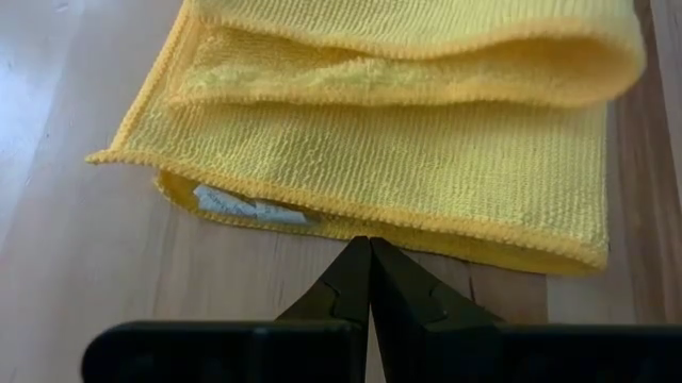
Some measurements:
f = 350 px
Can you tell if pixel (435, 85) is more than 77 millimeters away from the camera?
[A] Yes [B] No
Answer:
A
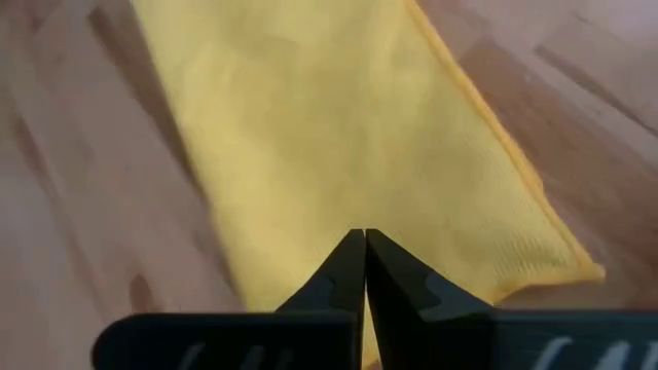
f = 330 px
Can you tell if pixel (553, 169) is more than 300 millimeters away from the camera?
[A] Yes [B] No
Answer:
B
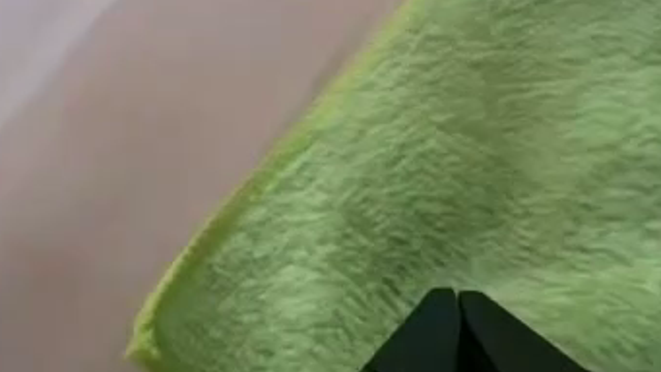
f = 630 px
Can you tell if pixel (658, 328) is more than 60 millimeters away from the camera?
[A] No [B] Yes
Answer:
B
